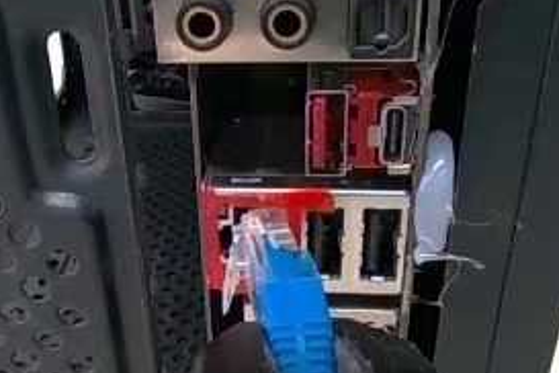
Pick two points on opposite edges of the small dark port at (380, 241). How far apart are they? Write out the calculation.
Physical size ~ 1.2 cm
Edges: (378, 280), (382, 210)
Size in the image = sqrt((382 - 378)**2 + (280 - 210)**2) = 70 px
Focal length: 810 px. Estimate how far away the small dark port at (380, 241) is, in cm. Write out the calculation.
Distance from the camera = focal length * physical size / size in the image = 810 * 1.2 / 70 = 13.9 cm
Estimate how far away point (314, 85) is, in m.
0.12
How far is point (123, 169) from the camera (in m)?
0.12
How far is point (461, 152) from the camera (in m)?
0.12
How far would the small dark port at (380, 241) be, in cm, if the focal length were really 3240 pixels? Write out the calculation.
Distance from the camera = focal length * physical size / size in the image = 3240 * 1.2 / 70 = 55.5 cm
